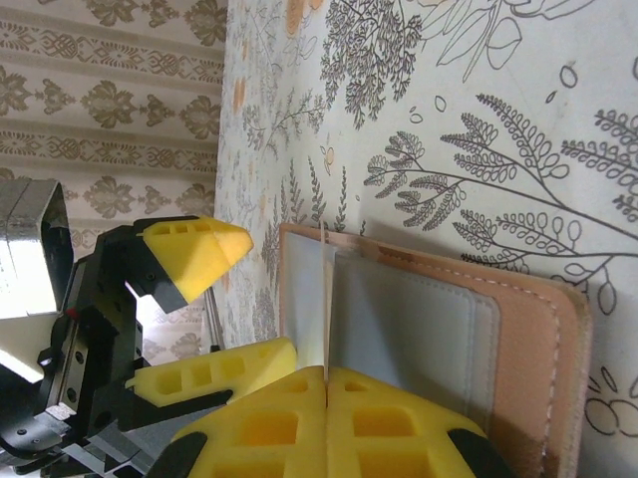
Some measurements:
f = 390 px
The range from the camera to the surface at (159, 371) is 14.7 centimeters.
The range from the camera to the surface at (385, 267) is 10.5 centimeters.
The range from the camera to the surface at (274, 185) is 25.1 centimeters.
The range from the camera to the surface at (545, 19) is 7.0 centimeters.
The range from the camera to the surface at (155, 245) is 22.9 centimeters.
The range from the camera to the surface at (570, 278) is 6.4 centimeters.
